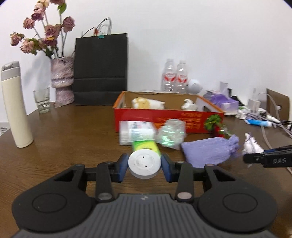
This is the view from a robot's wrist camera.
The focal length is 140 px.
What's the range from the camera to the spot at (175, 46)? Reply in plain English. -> Somewhere near 62.9 centimeters.
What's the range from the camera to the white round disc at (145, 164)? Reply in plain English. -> Somewhere near 13.6 centimeters.
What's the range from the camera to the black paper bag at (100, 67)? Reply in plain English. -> Somewhere near 54.7 centimeters.
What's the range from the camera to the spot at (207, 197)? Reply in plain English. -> Somewhere near 5.5 centimeters.
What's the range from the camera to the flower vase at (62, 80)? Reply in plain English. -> Somewhere near 54.3 centimeters.
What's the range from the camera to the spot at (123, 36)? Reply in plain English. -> Somewhere near 49.9 centimeters.
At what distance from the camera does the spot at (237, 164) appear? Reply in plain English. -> The camera is 26.0 centimeters from the spot at (237, 164).
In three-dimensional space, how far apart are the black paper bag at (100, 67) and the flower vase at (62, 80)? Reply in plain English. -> That's roughly 20.4 centimeters.
